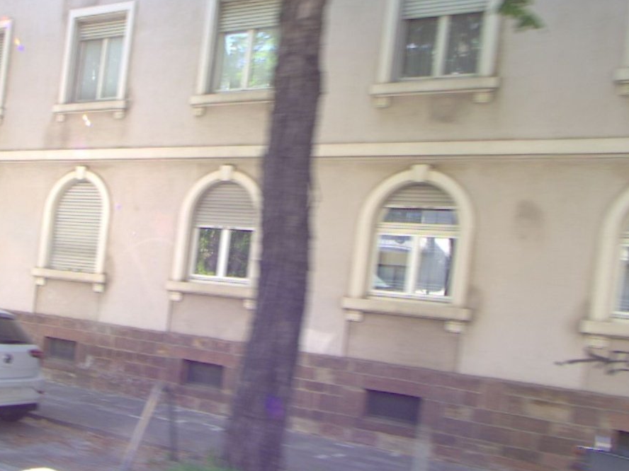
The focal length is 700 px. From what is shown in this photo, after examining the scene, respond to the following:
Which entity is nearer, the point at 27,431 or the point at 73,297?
the point at 27,431

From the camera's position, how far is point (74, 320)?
39.7 ft

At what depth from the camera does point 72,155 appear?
41.4 feet

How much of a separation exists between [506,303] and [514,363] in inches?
30.0

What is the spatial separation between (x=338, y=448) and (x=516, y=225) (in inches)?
143

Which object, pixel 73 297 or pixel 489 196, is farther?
pixel 73 297

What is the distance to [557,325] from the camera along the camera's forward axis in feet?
30.7

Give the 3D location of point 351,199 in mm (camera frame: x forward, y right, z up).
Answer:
(10600, 499, 488)

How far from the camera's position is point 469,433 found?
9.41 metres

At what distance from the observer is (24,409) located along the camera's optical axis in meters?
7.53

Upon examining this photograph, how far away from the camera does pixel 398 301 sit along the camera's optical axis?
10302 mm

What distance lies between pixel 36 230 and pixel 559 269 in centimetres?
891

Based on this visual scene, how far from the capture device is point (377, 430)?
9810 millimetres

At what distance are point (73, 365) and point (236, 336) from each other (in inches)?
133

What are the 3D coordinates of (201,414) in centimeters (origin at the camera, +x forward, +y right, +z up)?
(1081, -178, -272)

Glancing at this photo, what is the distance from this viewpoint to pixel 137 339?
11465mm

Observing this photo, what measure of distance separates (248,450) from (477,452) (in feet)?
15.0

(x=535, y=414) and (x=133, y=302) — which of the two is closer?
(x=535, y=414)

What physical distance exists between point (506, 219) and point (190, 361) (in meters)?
5.06

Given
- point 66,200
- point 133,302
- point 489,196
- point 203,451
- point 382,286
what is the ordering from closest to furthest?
1. point 203,451
2. point 489,196
3. point 382,286
4. point 133,302
5. point 66,200

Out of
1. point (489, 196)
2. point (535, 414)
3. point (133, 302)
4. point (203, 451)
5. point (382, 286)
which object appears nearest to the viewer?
point (203, 451)

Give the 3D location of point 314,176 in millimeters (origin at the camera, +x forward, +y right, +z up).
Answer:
(6395, -28, 498)

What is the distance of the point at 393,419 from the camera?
9.92 metres
